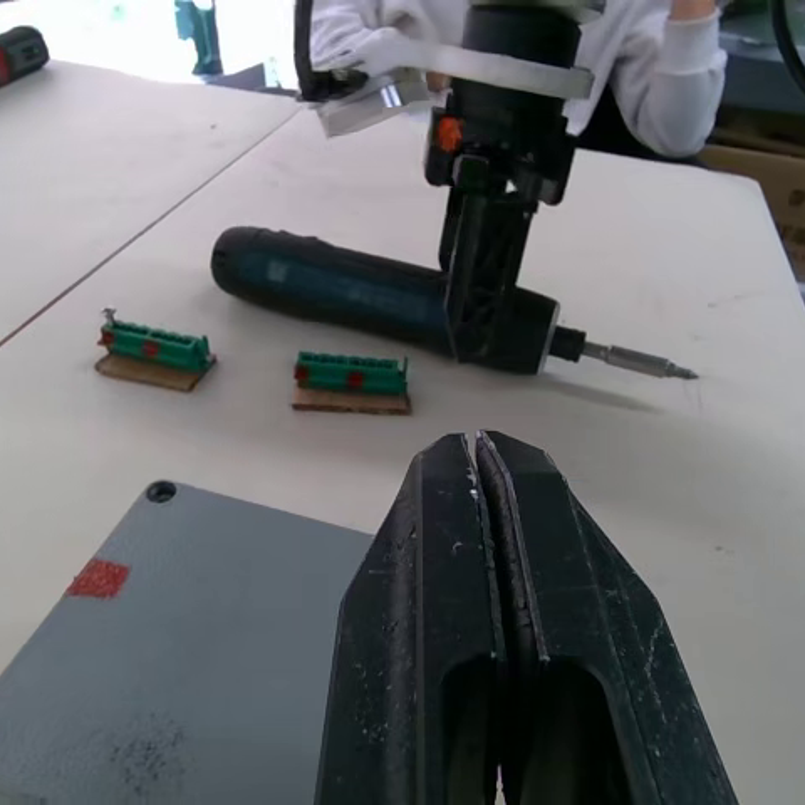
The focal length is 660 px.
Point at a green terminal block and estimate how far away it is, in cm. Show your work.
Pixel: (332, 373)
Edges: (296, 370), (406, 378)
Size in pixels = √((406 - 296)² + (378 - 370)²) = 110 px
Real size ≈ 4.7 cm
Distance = focal length × real size / size in pixels = 660 × 4.7 / 110 = 28.2 cm
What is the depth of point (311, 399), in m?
0.284
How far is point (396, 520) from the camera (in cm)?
7.4
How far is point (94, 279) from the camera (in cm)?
35.0
